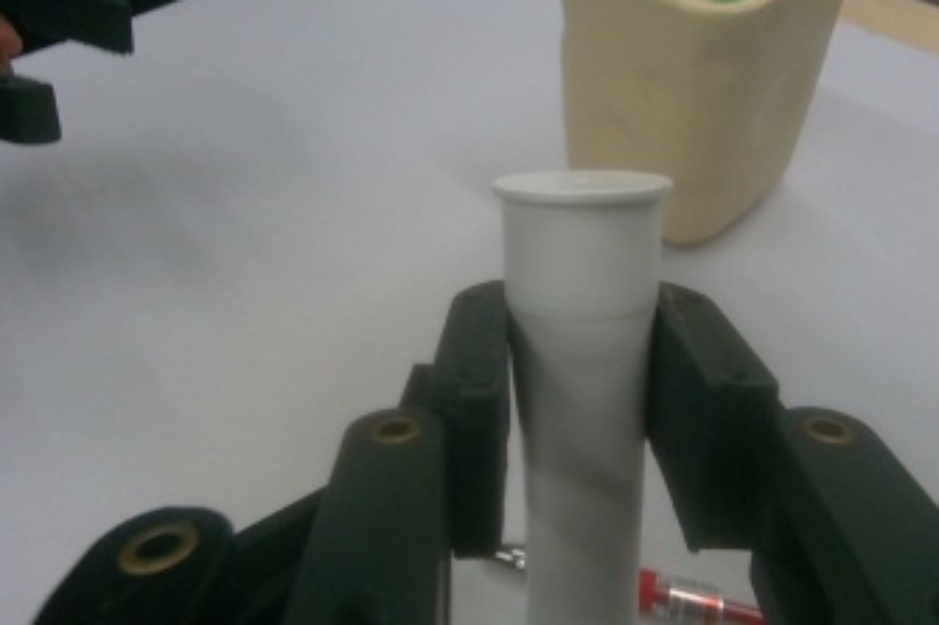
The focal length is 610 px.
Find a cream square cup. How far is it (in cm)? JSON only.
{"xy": [690, 71], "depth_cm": 20.1}
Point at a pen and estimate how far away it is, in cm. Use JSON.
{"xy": [665, 598], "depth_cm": 17.6}
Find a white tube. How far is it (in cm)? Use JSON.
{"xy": [578, 214], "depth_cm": 7.4}
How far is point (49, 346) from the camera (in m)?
0.261
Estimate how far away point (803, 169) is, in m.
0.298
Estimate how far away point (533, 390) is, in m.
0.084
